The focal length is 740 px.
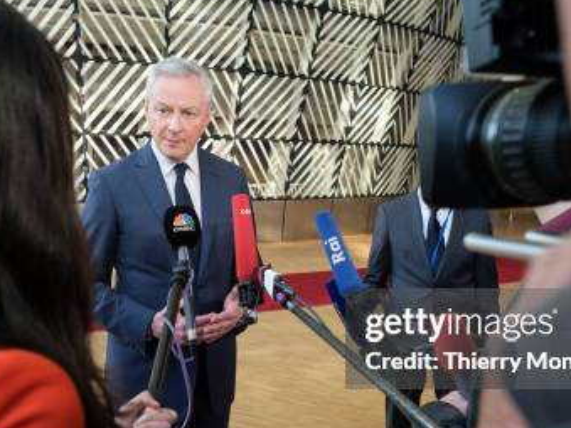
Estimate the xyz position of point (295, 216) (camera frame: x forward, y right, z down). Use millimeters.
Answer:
(16762, 220, 59)

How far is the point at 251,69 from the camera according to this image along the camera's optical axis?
15.9m

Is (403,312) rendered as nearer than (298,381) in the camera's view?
Yes

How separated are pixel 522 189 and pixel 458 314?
2617 mm

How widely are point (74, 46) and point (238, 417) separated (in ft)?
34.6

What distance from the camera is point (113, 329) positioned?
2.76m

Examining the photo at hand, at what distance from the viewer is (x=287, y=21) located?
53.1 ft

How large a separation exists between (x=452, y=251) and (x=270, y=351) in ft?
12.3

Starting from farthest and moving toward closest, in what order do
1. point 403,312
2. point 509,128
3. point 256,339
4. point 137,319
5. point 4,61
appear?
1. point 256,339
2. point 403,312
3. point 137,319
4. point 4,61
5. point 509,128

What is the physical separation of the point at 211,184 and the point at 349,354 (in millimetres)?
1567

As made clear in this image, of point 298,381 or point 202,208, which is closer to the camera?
point 202,208

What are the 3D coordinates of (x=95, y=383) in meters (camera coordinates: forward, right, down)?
(1.14, -0.30, 0.26)

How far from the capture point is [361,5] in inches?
678

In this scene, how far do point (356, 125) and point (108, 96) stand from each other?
256 inches

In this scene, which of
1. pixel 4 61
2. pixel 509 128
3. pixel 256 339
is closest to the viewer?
pixel 509 128

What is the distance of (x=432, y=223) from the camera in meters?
3.58

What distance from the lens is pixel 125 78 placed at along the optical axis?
14296 mm

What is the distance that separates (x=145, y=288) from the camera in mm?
2836

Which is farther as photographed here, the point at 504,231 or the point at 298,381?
the point at 504,231

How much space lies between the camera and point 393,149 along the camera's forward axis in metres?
19.4

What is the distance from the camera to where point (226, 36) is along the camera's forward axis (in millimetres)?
15364

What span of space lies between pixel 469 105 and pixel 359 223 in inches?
703

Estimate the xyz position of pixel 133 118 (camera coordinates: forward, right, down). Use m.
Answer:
(14.38, -2.95, -1.85)
